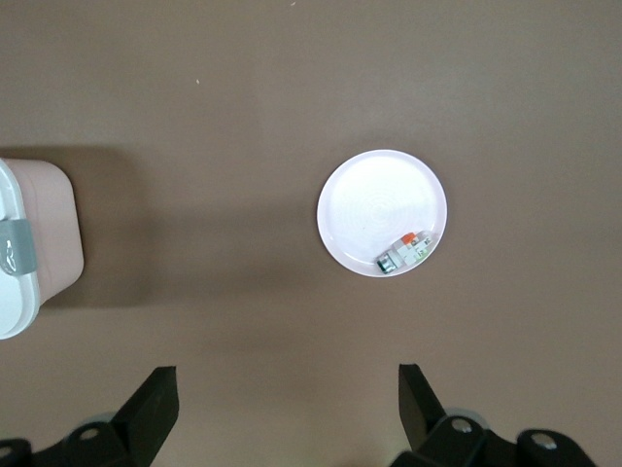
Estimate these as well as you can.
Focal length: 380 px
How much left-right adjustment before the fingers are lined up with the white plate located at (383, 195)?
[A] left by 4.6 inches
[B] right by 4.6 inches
B
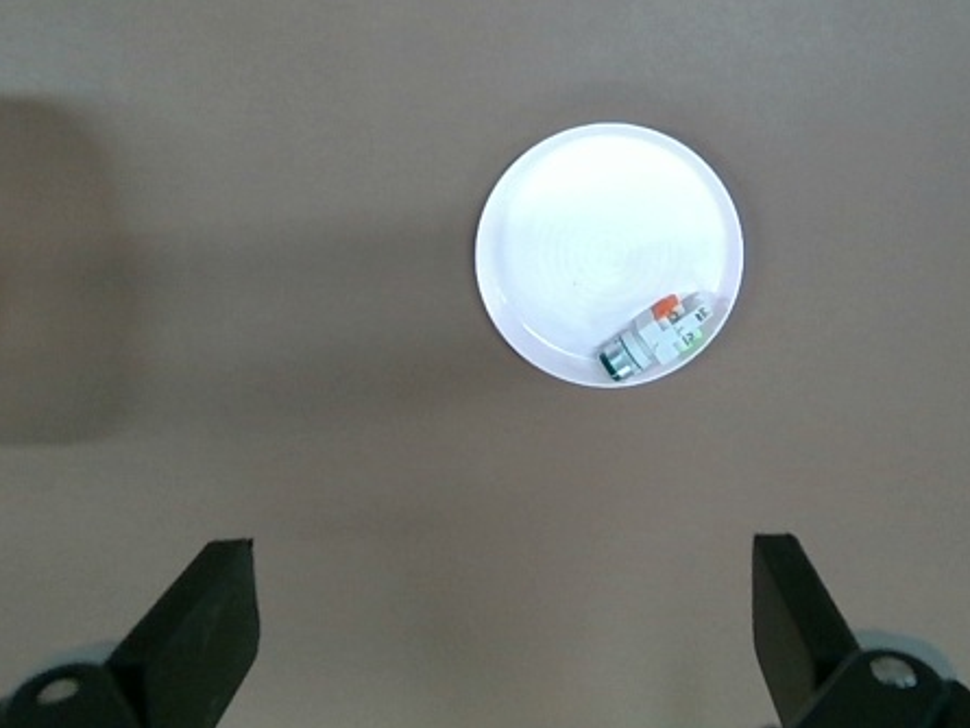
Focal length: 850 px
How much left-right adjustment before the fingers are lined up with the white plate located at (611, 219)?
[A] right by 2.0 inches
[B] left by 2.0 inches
A
